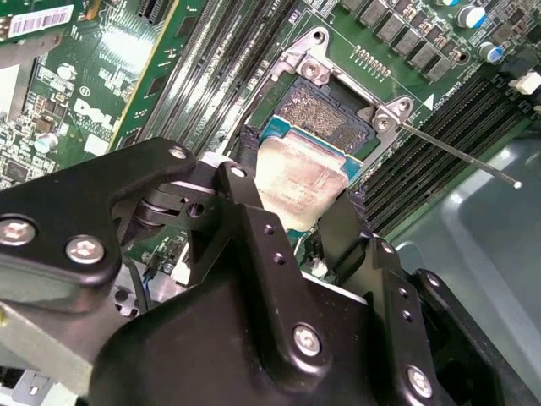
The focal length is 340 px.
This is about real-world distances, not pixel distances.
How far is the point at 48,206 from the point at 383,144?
0.161m

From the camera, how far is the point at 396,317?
8.1 centimetres

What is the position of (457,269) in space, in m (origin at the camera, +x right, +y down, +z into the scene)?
(0.099, 0.036, 0.175)

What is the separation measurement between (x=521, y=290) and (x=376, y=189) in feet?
0.279

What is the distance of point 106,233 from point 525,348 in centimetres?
15.9

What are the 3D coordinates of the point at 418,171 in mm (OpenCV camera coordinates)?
(86, -17, 192)

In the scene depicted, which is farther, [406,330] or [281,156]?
[281,156]

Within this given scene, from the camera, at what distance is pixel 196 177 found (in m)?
0.106

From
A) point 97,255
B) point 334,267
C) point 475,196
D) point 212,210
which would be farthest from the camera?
point 475,196

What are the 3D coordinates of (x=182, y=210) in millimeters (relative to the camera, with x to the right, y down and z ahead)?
(-26, 3, 102)

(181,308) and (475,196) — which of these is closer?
(181,308)

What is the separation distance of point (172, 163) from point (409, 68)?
0.126 meters

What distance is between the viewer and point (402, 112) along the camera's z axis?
0.171 m

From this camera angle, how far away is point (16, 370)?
0.211 meters

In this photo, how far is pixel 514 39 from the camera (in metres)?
0.151

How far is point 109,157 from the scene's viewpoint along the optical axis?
0.283 ft

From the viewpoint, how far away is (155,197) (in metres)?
0.097

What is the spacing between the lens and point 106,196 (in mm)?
74

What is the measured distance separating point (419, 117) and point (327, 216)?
7.5 cm

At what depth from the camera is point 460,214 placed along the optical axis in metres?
0.192

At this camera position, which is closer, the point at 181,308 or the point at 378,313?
the point at 181,308

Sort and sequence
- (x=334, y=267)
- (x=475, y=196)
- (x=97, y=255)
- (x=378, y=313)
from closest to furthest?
(x=97, y=255)
(x=378, y=313)
(x=334, y=267)
(x=475, y=196)

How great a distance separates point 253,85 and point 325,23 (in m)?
0.044
